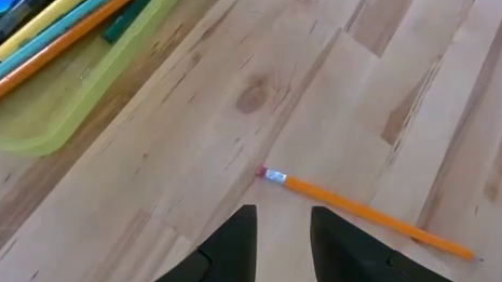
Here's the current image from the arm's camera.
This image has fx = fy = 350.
Suppose the orange pencil at [270, 175] is centered in the frame; which way should the camera turn to center the light blue pencil at [1, 72] instead, left or right?
[A] right [B] left
B

If the image were flipped only top to bottom, which side of the light blue pencil at [1, 72] would the orange pencil at [270, 175] be on, right or left?
[A] right [B] left
A

If only the right half of the picture were blacked out, would the yellow-green supply box at [28, 124] be mostly blacked out too?
[A] no [B] yes
A

Which side should I shove the yellow-green supply box at [28, 124] from, right or left, so it slides out of the frame across the more distant side edge?
[A] right [B] left
B

